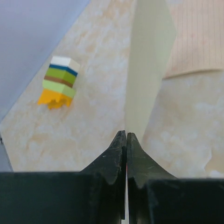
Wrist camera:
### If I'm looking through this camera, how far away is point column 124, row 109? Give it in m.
Approximately 0.35 m.

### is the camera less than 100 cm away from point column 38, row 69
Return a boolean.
True

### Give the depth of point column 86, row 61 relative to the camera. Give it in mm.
Approximately 444 mm.

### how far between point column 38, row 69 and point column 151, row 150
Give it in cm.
Approximately 42 cm.

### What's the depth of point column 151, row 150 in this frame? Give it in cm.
Approximately 30 cm.

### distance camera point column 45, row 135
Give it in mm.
Approximately 448 mm.

